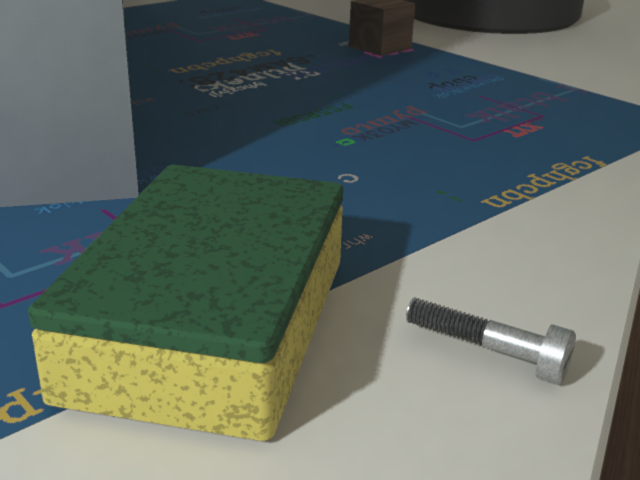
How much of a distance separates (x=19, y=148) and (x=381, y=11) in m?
0.272

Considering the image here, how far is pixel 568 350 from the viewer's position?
0.212m

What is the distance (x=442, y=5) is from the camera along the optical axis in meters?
0.574

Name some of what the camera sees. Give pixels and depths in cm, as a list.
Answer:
- bolt (500, 337): 22.1 cm
- cube (381, 26): 50.1 cm

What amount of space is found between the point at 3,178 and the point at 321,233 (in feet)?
0.457

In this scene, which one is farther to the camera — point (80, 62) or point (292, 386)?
point (80, 62)

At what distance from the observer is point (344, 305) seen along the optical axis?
25.1cm

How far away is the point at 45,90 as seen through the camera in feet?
0.945

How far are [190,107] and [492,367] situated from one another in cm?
24.2

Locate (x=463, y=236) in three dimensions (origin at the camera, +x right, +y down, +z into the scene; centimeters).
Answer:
(5.2, -0.1, 29.4)

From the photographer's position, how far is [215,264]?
211 mm

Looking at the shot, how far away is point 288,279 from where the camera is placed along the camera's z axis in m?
0.205

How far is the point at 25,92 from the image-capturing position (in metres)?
0.287

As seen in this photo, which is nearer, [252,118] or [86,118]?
[86,118]

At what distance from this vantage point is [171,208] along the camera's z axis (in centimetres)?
23.9

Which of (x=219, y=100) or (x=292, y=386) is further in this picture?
(x=219, y=100)

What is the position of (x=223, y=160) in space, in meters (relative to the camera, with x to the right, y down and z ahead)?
(-0.042, -0.035, 0.351)

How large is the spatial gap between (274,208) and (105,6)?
3.99 inches
